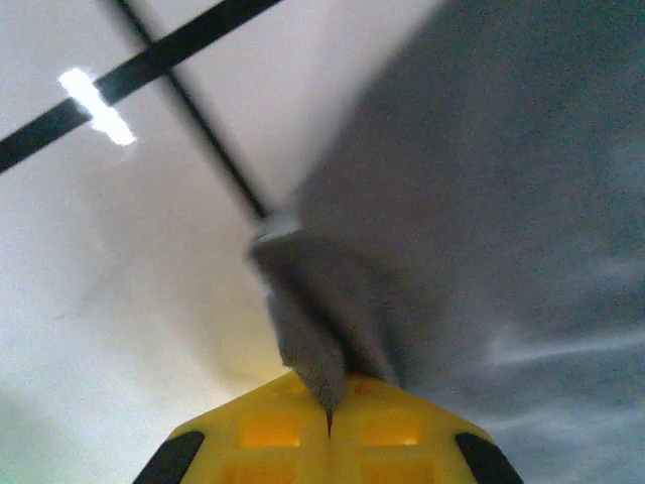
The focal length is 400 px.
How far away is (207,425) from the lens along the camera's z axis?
66 millimetres

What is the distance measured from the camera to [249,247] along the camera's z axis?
3.00 inches

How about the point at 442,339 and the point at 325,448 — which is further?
the point at 442,339

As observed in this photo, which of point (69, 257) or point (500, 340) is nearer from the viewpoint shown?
point (69, 257)

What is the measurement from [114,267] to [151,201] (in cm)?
1.6

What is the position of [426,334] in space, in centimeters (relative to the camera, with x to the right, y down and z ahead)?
(2.4, 2.1, 9.1)

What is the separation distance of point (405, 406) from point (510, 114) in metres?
0.055

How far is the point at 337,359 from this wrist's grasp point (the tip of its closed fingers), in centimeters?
1.5

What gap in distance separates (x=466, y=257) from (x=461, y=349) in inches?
1.01

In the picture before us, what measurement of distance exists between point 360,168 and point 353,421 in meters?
0.044

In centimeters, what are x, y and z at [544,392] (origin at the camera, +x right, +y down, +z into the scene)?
(6.1, 4.0, 10.7)

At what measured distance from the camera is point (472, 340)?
0.309 ft

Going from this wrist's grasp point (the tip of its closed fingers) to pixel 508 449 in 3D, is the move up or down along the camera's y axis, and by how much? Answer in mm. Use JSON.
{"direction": "down", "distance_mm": 27}

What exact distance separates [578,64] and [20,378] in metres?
0.124

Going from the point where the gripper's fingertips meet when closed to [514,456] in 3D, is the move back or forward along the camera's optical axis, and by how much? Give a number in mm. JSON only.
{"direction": "forward", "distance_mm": 26}

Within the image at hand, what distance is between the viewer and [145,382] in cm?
8.9

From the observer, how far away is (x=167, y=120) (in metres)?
0.064

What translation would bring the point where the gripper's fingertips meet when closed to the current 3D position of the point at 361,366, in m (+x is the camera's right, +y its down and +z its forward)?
(0.008, -0.007, -0.006)

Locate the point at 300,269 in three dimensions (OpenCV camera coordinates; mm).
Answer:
(-4, 5, 77)

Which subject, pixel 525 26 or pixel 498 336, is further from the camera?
pixel 498 336

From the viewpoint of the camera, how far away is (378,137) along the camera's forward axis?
69 millimetres

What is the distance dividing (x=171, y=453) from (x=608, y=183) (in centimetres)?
9.1

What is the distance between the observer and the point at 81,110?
0.062 meters

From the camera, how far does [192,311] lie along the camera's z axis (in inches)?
3.22

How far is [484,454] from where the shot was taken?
0.192 ft
